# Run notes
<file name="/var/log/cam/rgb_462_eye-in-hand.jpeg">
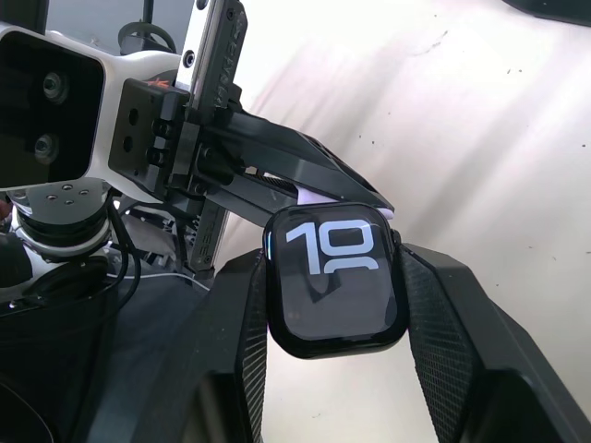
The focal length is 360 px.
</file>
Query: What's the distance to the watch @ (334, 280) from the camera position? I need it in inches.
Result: approximately 3.6 inches
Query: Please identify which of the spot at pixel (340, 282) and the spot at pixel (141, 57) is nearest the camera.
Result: the spot at pixel (340, 282)
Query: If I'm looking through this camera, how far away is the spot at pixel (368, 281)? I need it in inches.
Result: approximately 3.6 inches
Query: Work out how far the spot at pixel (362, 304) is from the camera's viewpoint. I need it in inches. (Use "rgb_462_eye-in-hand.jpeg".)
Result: approximately 3.5 inches
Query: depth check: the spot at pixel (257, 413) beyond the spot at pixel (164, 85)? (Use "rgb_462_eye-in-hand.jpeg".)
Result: nope
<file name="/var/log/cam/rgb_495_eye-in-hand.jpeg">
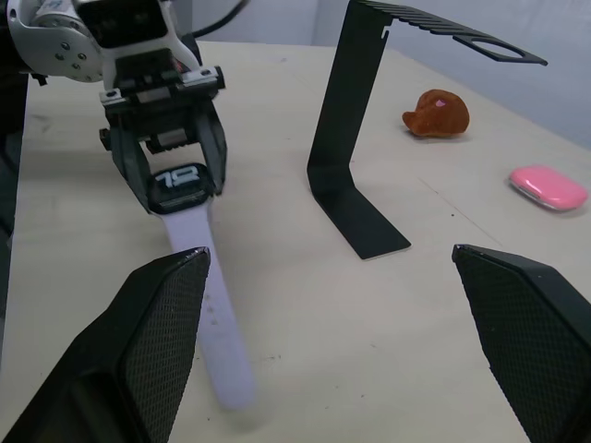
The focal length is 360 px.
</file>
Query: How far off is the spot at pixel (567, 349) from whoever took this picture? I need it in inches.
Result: approximately 2.4 inches
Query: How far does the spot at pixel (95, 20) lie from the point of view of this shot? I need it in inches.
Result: approximately 7.7 inches
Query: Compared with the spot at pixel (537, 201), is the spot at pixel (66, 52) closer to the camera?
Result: yep
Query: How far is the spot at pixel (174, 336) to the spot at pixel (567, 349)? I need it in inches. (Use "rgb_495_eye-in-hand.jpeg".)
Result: approximately 2.9 inches
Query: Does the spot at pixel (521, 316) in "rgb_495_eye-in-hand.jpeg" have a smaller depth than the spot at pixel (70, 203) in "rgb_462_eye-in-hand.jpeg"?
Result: yep
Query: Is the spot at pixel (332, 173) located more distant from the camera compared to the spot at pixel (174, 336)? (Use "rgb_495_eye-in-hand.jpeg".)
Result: yep
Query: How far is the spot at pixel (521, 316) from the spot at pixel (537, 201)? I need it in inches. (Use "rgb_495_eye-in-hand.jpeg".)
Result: approximately 17.5 inches
